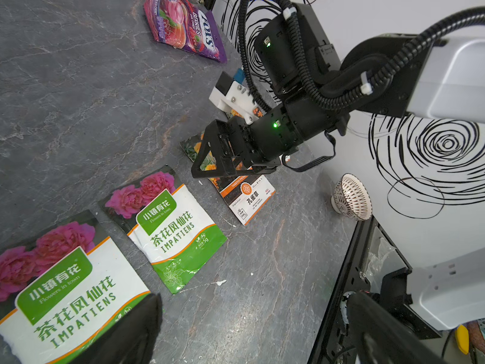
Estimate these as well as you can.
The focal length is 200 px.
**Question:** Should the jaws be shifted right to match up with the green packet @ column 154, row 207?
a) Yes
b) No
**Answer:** b

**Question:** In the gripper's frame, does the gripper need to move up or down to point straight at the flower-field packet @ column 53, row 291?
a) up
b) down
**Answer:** b

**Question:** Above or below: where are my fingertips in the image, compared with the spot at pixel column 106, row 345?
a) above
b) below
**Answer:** a

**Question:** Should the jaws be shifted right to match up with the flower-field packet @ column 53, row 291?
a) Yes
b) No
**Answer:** b

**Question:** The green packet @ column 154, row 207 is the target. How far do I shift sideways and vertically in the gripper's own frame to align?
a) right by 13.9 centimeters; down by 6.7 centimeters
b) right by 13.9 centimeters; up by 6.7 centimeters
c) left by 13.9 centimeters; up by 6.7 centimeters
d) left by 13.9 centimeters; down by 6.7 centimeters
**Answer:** d

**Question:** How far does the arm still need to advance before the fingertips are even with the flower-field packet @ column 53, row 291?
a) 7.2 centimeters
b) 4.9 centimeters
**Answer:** a

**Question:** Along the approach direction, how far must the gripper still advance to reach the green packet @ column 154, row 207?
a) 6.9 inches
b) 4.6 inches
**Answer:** a

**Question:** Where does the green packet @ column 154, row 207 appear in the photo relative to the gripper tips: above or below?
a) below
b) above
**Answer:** b

